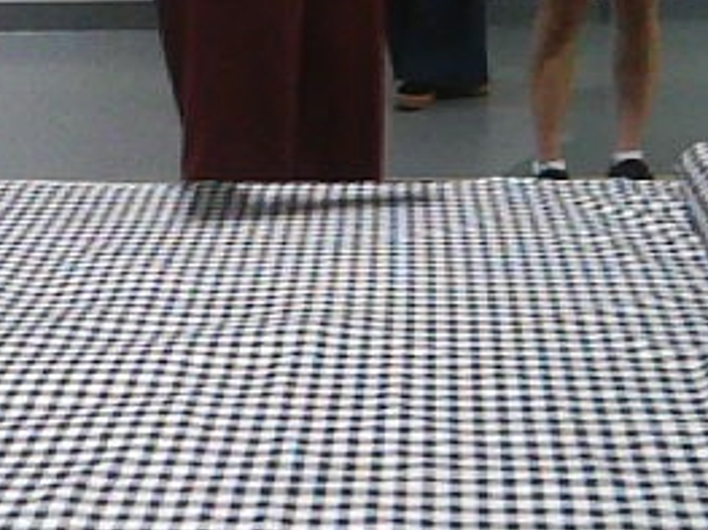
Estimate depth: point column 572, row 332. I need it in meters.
Point column 572, row 332 sits about 1.257 m away.

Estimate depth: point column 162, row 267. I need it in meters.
Point column 162, row 267 sits about 1.453 m away.

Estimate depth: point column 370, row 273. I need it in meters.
Point column 370, row 273 sits about 1.413 m away.

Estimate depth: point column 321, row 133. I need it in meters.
Point column 321, row 133 sits about 2.071 m away.

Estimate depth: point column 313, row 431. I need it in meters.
Point column 313, row 431 sits about 1.090 m away.

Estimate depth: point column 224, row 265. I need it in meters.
Point column 224, row 265 sits about 1.446 m away.

